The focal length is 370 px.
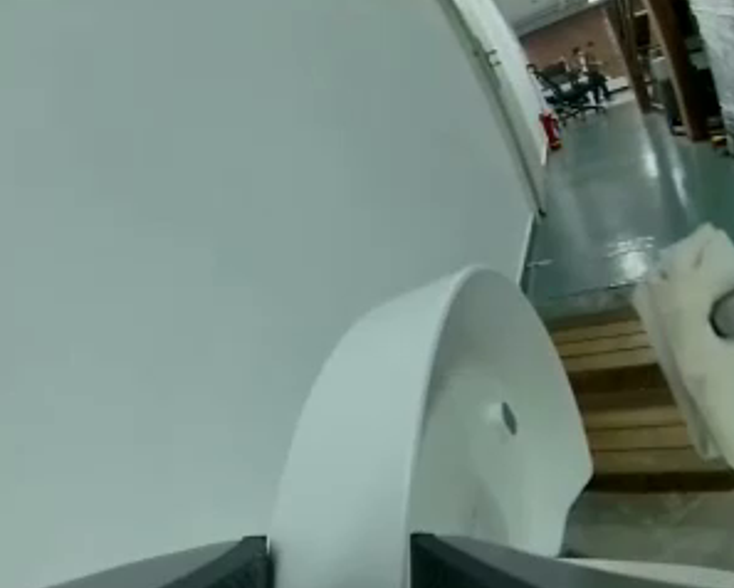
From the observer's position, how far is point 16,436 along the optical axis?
207 mm

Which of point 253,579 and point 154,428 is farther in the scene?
point 154,428

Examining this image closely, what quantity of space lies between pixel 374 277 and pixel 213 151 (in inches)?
12.60

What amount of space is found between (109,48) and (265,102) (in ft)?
0.746

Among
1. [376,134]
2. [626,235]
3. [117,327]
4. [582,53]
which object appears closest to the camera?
[117,327]

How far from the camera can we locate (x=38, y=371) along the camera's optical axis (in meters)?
0.235

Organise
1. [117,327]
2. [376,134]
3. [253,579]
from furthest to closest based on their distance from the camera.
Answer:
[376,134] > [117,327] > [253,579]

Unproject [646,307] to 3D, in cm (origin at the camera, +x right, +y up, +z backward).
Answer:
(19.5, -0.3, -23.2)

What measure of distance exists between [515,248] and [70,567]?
1527 mm

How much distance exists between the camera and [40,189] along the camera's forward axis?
10.54 inches

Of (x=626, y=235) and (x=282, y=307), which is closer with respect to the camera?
(x=282, y=307)

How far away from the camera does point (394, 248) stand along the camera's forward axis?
2.318 ft

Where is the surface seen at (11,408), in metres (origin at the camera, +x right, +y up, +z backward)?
(-0.281, -0.080, -0.210)

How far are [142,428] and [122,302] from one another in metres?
0.121

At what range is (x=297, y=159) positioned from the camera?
0.552 m

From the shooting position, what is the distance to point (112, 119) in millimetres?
336

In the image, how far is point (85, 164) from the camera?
1.003ft

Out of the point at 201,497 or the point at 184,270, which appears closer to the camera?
the point at 201,497

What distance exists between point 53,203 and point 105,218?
1.99 inches

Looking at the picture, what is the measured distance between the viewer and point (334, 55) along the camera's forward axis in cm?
71.7

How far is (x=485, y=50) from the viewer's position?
6.181 ft

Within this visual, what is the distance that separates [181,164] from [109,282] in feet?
0.545

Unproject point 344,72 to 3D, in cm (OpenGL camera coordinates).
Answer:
(-3.9, 45.5, -73.0)
